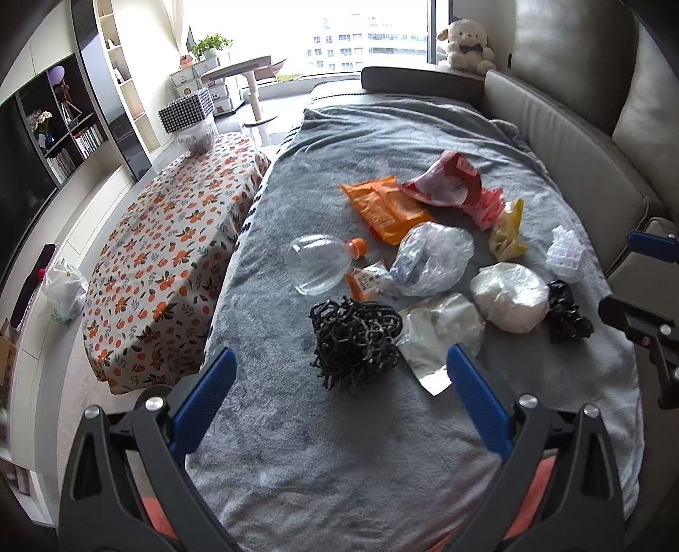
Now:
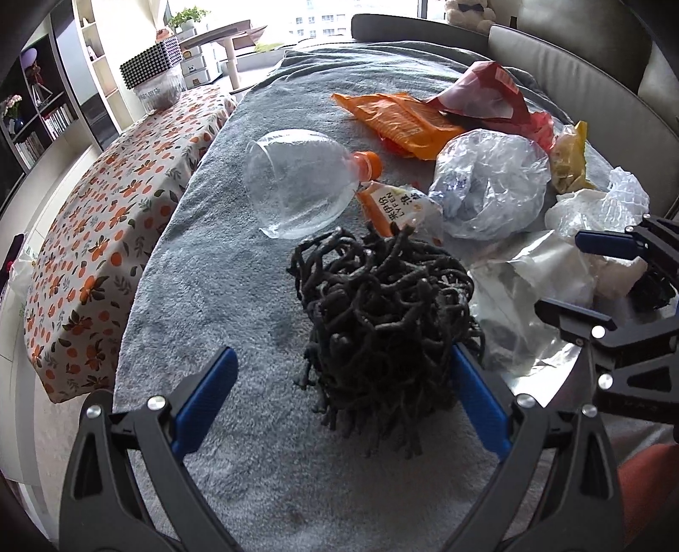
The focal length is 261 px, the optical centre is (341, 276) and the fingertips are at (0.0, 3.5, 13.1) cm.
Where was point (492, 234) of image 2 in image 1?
[426, 293]
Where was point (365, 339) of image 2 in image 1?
[334, 345]
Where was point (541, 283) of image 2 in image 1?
[447, 325]
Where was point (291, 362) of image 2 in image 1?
[311, 358]
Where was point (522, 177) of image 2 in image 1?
[453, 255]
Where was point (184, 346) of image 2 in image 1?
[253, 350]
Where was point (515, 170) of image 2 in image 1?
[449, 250]
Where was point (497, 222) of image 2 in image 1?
[428, 287]
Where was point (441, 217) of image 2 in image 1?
[396, 284]
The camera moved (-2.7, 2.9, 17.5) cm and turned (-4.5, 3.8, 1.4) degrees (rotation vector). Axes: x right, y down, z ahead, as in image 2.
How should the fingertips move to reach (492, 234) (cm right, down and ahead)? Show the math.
In image 1: (426, 293)
Lens distortion: too large to triangulate
Depth by eye ≈ 18.5 cm
Right of the camera ≈ 12.3 cm
Down from the camera ≈ -3.4 cm
Offset = (right, down, depth) - fingertips = (12.3, -3.4, 18.5) - (0.0, 3.5, 13.1) = (12.3, -6.9, 5.4) cm
Between the fingers? no
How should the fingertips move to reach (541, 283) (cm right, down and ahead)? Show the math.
In image 1: (447, 325)
Lens distortion: too large to triangulate
Depth by eye ≈ 14.8 cm
Right of the camera ≈ 14.5 cm
Down from the camera ≈ 0.5 cm
Offset = (right, down, depth) - fingertips = (14.5, 0.5, 14.8) - (0.0, 3.5, 13.1) = (14.5, -3.0, 1.7) cm
Between the fingers? no
